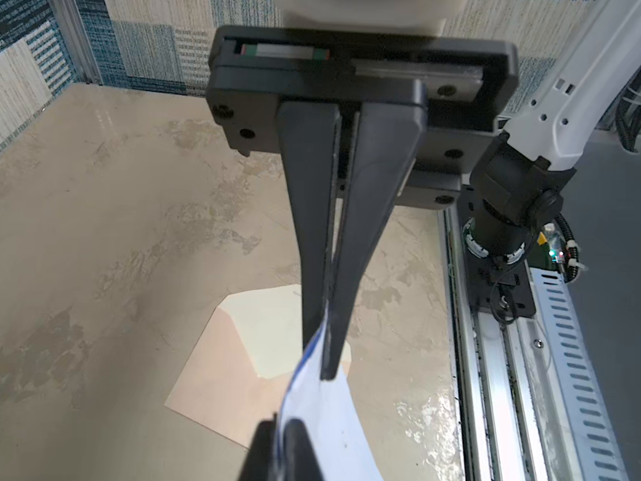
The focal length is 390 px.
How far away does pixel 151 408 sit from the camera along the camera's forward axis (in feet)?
1.23

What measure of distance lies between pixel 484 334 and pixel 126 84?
814 mm

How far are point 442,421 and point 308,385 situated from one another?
33.6 cm

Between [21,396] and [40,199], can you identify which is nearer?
[21,396]

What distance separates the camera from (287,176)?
12.0 centimetres

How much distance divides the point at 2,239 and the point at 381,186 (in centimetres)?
57.7

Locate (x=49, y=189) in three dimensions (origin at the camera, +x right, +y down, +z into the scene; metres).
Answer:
(-0.411, -0.072, 0.543)

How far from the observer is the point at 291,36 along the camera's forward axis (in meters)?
0.13

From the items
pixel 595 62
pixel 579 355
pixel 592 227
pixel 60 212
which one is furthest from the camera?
pixel 592 227

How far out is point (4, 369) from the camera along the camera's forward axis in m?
0.38

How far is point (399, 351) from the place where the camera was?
43.8cm

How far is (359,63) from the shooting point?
128 mm

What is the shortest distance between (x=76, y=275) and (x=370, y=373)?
0.37 metres

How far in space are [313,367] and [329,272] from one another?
0.087 ft

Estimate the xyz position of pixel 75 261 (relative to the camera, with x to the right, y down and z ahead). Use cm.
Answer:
(-31.6, 2.5, 47.0)

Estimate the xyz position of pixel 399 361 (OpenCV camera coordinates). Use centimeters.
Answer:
(8.0, 11.9, 43.2)

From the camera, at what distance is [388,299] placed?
1.568 ft

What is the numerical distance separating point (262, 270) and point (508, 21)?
0.53m

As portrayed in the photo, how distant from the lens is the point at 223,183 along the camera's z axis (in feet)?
1.90

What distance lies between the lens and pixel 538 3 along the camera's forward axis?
60.3 cm

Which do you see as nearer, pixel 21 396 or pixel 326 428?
pixel 326 428

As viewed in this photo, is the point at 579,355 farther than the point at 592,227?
No

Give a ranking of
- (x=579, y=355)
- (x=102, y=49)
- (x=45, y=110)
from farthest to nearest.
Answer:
1. (x=102, y=49)
2. (x=45, y=110)
3. (x=579, y=355)
